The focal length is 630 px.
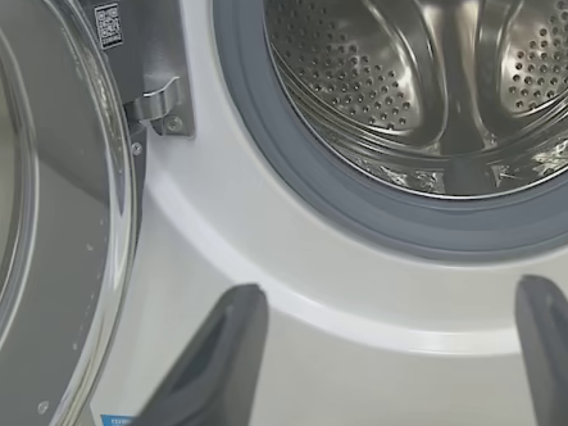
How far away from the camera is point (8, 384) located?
32.0 cm

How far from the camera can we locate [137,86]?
1.190 feet

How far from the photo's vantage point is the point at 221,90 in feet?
1.317

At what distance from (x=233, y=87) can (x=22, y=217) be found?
0.150m

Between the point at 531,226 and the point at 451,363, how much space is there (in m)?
0.127

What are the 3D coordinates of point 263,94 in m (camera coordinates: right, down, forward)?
(-0.012, -0.074, 0.400)

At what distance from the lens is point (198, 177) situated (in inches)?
17.21

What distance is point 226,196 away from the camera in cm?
44.3

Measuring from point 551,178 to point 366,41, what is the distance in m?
0.311

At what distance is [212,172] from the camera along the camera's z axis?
43.4 centimetres

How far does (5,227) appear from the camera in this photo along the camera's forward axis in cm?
29.9

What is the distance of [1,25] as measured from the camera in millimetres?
253

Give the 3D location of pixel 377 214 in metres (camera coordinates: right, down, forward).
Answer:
(0.066, 0.001, 0.447)

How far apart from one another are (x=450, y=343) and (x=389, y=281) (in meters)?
0.071

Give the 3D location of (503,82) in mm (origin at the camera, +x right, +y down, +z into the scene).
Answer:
(244, -146, 680)

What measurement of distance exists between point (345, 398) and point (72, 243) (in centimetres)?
28.7

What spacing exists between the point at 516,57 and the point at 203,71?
1.345 ft

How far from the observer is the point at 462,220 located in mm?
455
